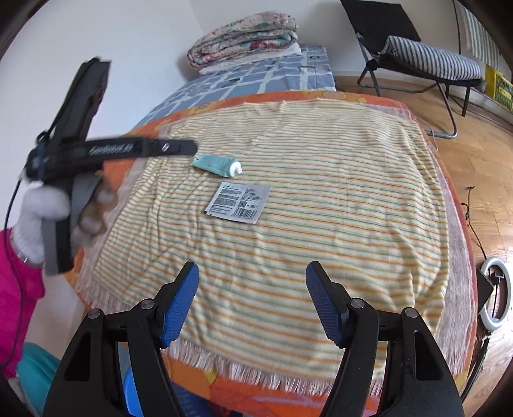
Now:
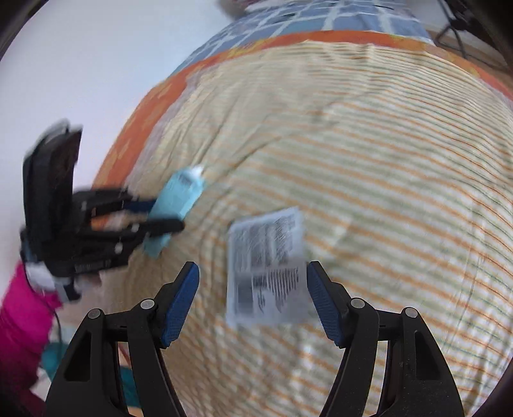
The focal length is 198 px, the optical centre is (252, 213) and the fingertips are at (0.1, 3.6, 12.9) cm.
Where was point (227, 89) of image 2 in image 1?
[195, 133]
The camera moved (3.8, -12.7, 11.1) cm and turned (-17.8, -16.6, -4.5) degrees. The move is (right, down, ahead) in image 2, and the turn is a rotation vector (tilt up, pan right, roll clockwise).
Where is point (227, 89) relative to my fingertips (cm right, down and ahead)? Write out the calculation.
Same point in image 1: (195, 133)
Lens distortion: too large to triangulate
Estimated depth ≈ 23.9 cm
Right of the camera ≈ -3.5 cm
Down from the camera ≈ -17.4 cm
Offset = (right, down, depth) − fingertips = (-3.5, -17.4, 23.9) − (0.1, 3.6, 12.9) = (-3.6, -21.0, 11.0) cm
Would the fingertips close on that exact spot? no
